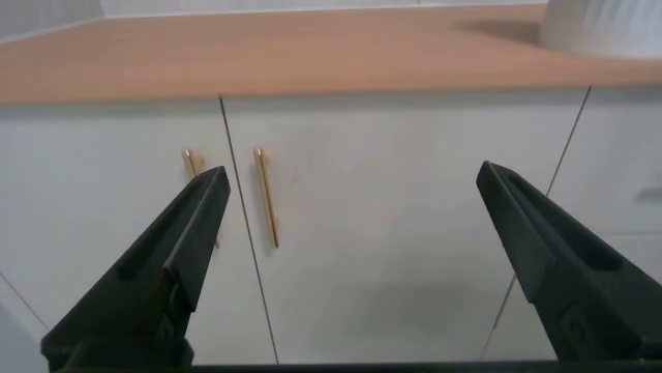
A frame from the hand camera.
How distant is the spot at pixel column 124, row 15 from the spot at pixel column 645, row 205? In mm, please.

1130 mm

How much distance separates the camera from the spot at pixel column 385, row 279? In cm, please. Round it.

54 cm

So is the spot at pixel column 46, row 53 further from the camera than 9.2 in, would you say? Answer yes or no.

yes

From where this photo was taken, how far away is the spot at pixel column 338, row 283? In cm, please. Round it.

54 cm

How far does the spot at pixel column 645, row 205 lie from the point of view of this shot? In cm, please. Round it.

46 cm

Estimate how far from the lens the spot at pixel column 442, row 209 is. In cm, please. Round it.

45 cm

